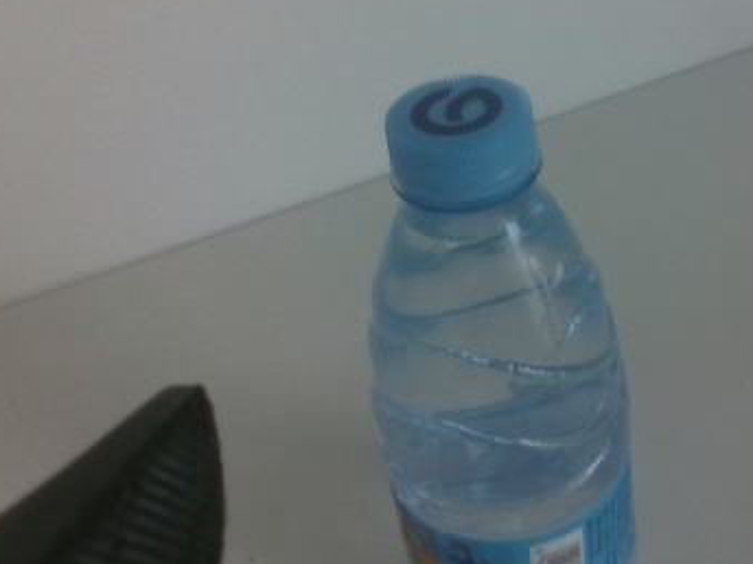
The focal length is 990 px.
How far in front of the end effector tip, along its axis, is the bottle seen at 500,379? 9.3 cm.
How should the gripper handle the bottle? Grip it gently around the body and keep it upright, since thin plastic can dent if squeezed too hard.
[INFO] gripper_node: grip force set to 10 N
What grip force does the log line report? 10 N
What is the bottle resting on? The bottle is on a plain, pale grey surface.
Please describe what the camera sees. A clear plastic bottle with a blue cap and a partly visible blue label stands on a plain, pale grey surface. Behind it is a plain pale wall or panel. A dark, ridged gripper finger shows at the lower left.
